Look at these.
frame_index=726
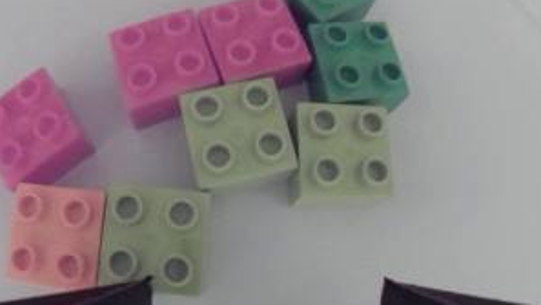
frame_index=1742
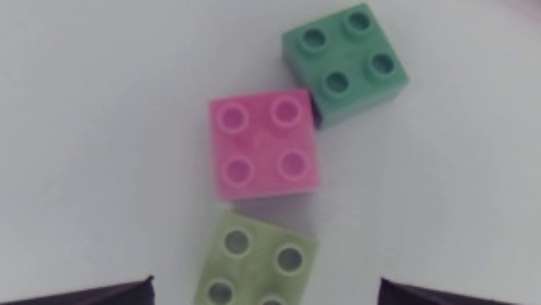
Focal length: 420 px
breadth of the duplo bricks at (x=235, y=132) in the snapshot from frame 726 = 1.2 inches
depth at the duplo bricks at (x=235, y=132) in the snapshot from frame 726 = 5.0 inches
